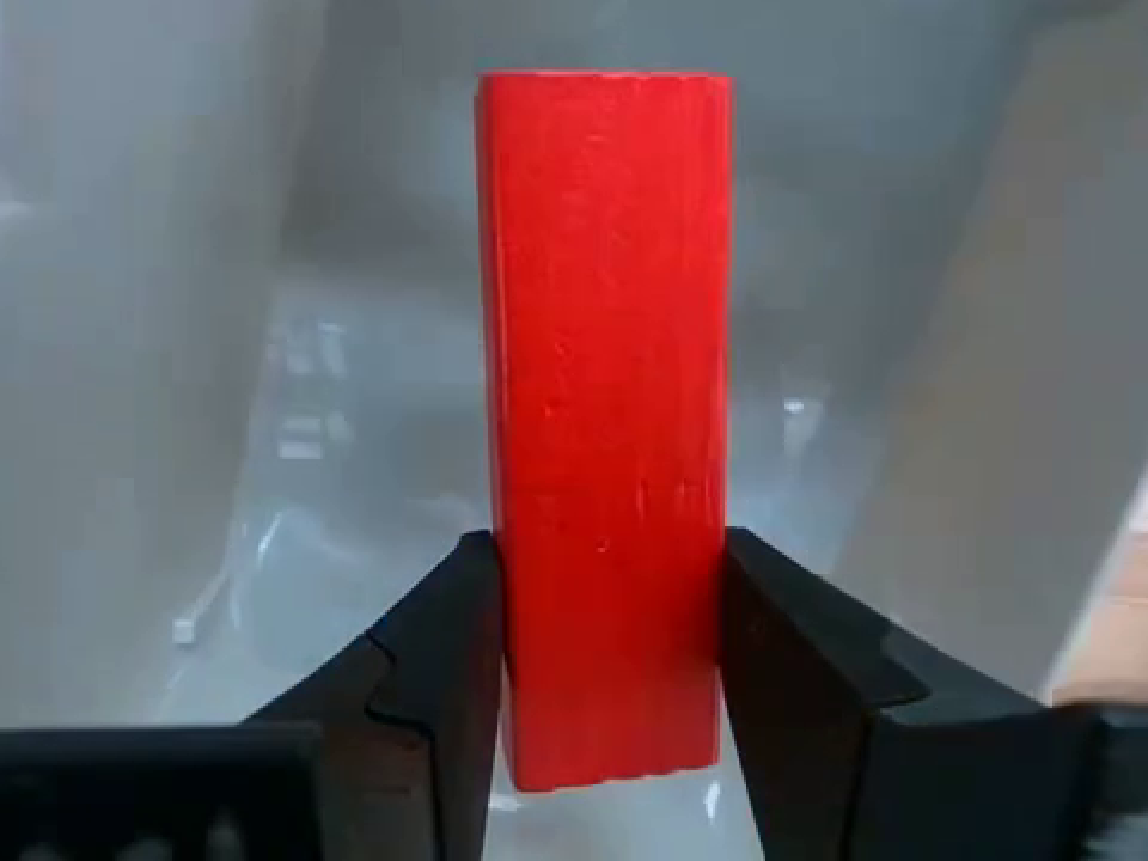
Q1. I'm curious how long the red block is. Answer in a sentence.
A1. The longest measurement of the red block is around 8.8 centimeters.

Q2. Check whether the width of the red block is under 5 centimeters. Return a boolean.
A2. true

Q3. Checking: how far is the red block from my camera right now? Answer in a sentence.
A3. The camera is separated from the red block by 9.3 centimeters.

